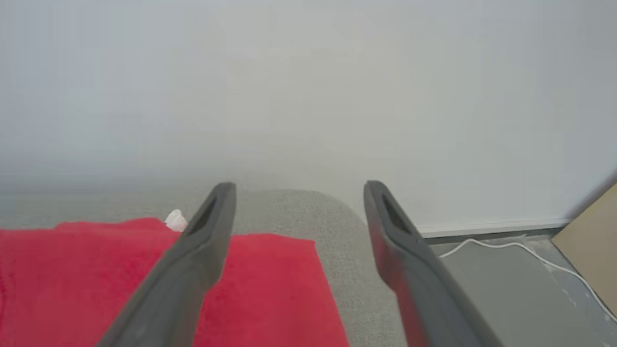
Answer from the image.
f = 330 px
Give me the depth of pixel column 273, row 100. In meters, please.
0.430 meters
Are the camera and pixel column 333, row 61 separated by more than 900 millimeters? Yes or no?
no
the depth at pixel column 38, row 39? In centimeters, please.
30.6 centimeters
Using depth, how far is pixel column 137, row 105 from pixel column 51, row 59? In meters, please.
0.095 meters
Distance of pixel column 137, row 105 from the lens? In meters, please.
0.388 meters
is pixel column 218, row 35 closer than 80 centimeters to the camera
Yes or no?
yes
